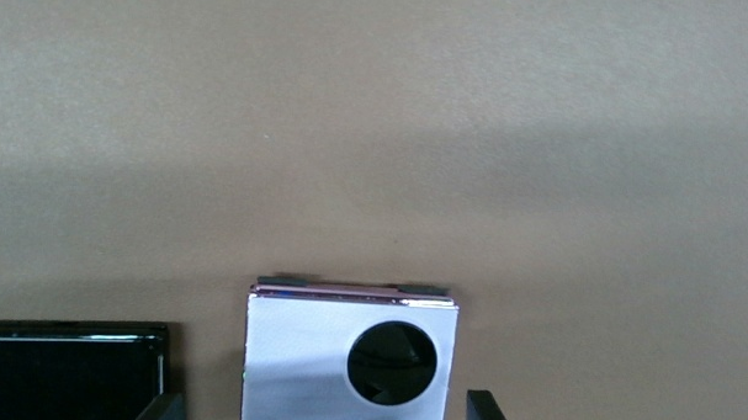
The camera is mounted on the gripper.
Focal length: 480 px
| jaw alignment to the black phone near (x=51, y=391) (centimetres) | left by 9.6 / up by 0.3 |
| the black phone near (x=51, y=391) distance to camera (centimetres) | 16.5 |
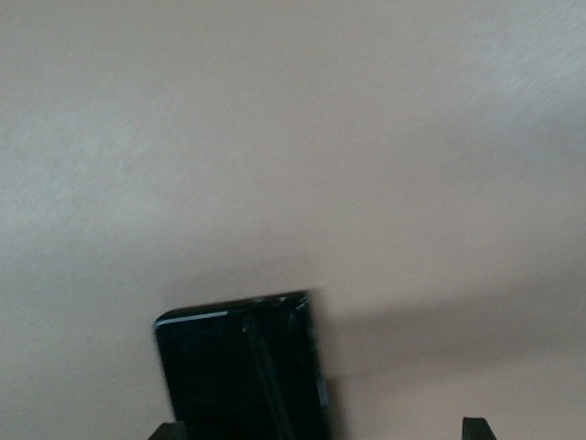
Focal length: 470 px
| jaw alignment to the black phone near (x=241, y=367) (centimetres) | left by 4.1 / up by 0.7 |
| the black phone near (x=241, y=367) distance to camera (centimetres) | 20.9 |
